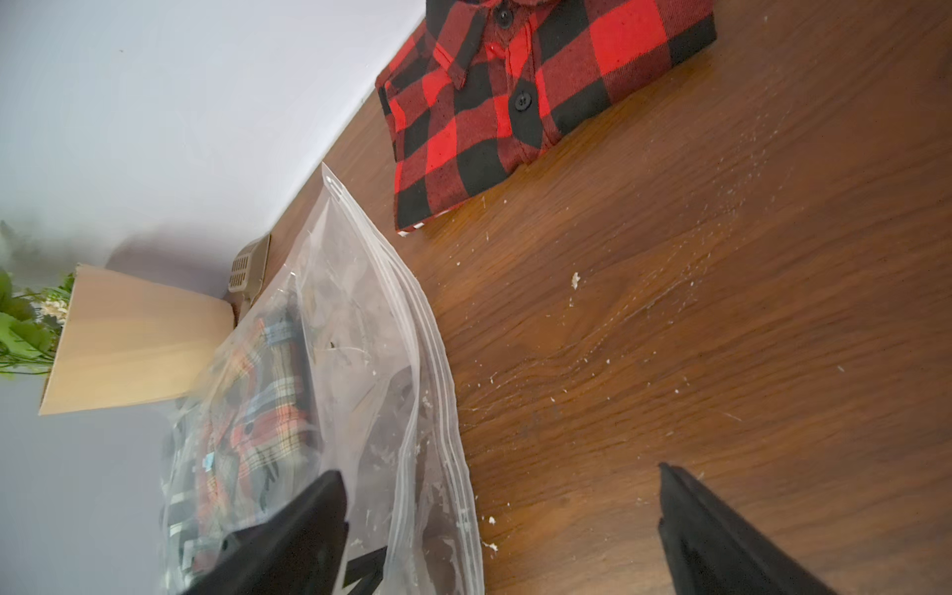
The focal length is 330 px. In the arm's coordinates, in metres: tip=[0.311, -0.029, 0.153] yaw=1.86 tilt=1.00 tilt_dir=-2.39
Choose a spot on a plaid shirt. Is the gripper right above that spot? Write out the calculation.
Plaid shirt: at (500, 73)
Going straight down, the gripper lands at: (614, 467)
Gap right in the picture ≈ -0.040 m
Gap up in the picture ≈ 0.286 m
Picture right, in the arm's axes = (cos(yaw), sin(yaw)) = (cos(1.86), sin(1.86)) = (-0.285, 0.958)
Picture up, in the arm's axes = (-sin(yaw), cos(yaw)) = (-0.958, -0.285)
Move = gap right * picture right + gap up * picture up = -0.040 * (-0.285, 0.958) + 0.286 * (-0.958, -0.285) = (-0.263, -0.120) m
Target = tip + move = (0.311, -0.029) + (-0.263, -0.120) = (0.048, -0.149) m
Distance to move = sqrt((-0.263)^2 + (-0.120)^2) = 0.289 m
Lined up (within 0.02 m)? 0.289 >= 0.02, so no
